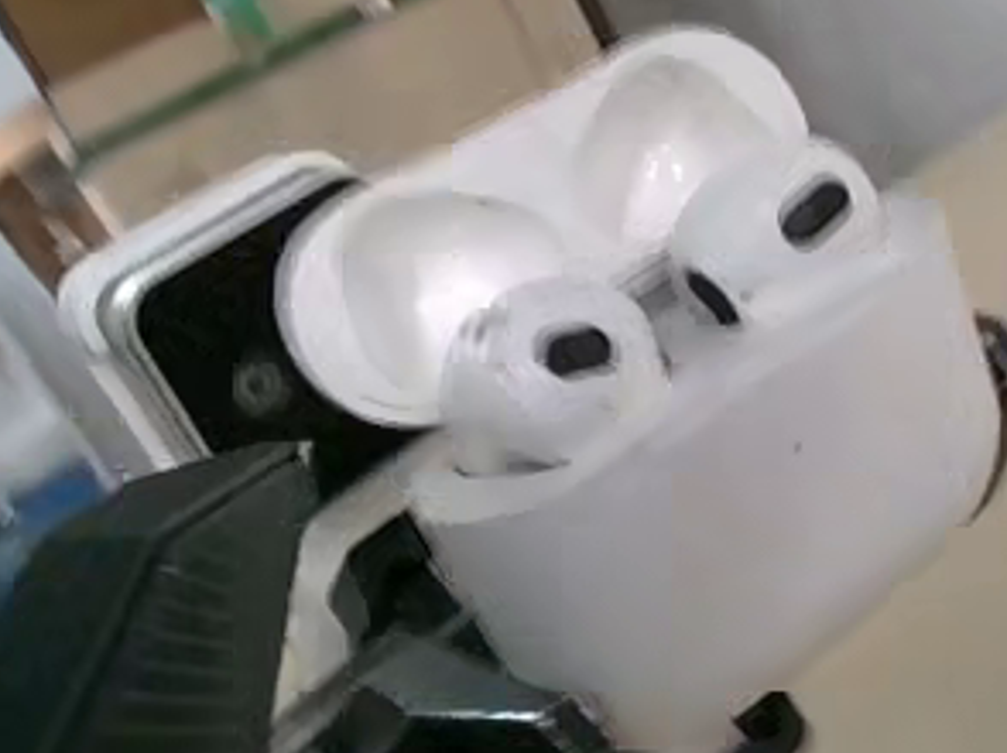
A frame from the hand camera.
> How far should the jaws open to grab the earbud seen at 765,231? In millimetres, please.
14 mm
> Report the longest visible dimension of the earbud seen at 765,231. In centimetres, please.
2.0 cm
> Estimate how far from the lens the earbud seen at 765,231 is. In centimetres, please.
12.4 cm
